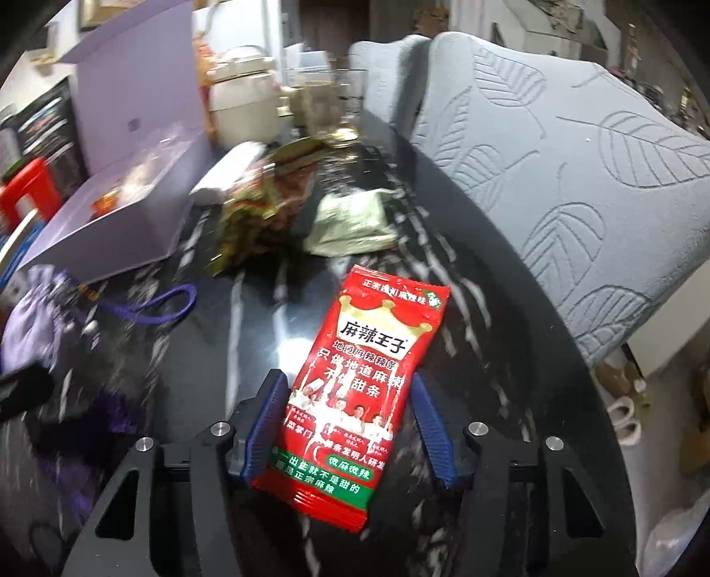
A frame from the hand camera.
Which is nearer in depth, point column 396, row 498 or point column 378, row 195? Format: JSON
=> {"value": "point column 396, row 498"}
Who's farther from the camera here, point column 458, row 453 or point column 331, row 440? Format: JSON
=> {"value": "point column 331, row 440"}
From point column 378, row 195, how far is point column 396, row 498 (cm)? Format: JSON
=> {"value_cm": 19.3}
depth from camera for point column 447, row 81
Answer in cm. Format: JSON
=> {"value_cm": 27.5}
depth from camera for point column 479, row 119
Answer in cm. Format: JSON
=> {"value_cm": 25.8}
